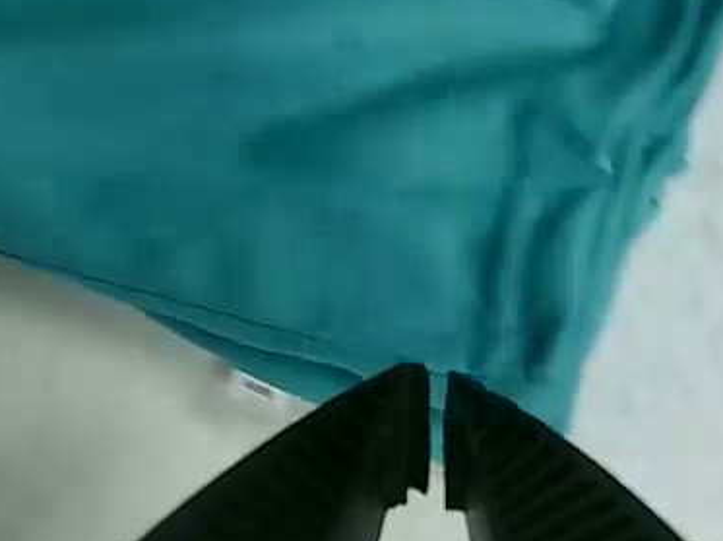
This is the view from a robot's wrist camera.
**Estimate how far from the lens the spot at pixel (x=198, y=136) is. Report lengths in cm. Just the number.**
20.6

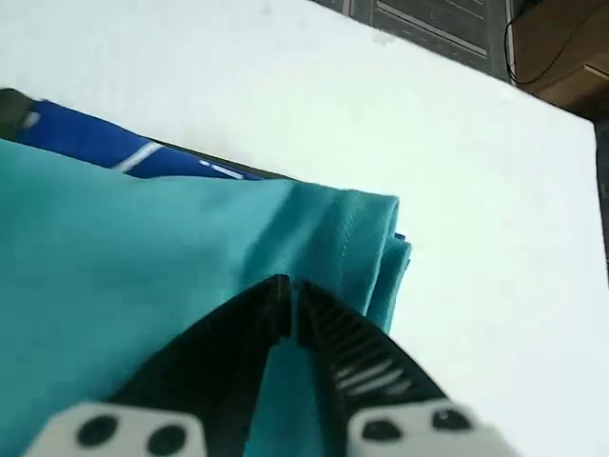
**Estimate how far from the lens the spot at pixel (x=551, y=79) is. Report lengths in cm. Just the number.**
132.6

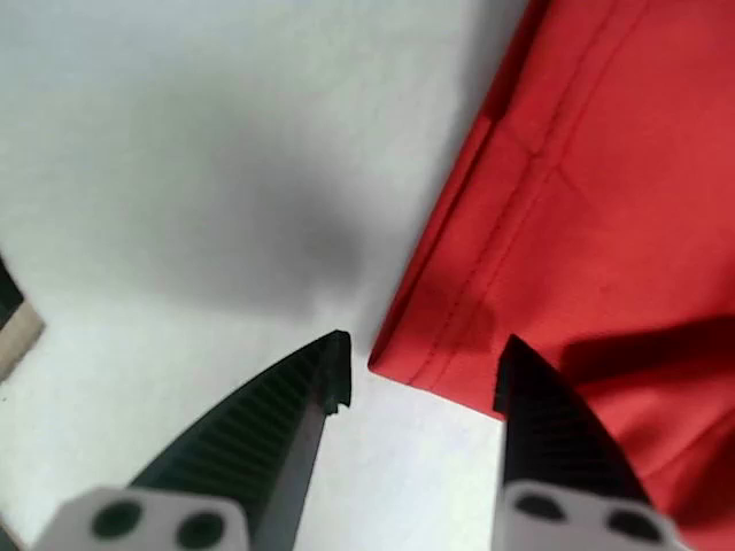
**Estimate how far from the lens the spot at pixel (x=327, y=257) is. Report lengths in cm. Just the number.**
12.2

